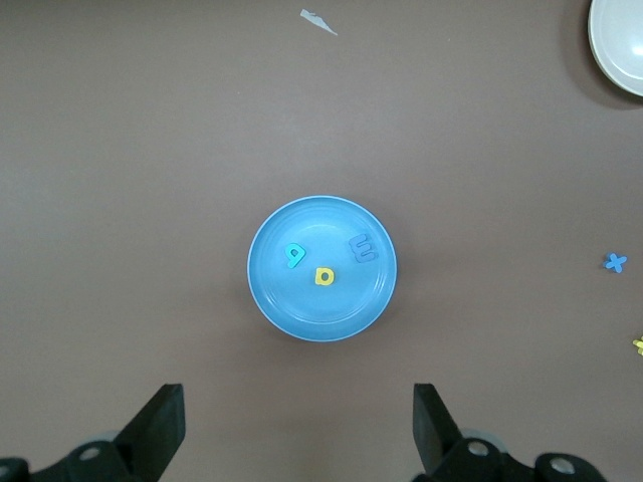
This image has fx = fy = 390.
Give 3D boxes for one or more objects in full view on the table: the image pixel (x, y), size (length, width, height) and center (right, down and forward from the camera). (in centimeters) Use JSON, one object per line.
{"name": "blue plate", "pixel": [320, 268], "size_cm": [19.3, 19.1, 2.3], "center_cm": [0.1, 3.8, 52.7]}

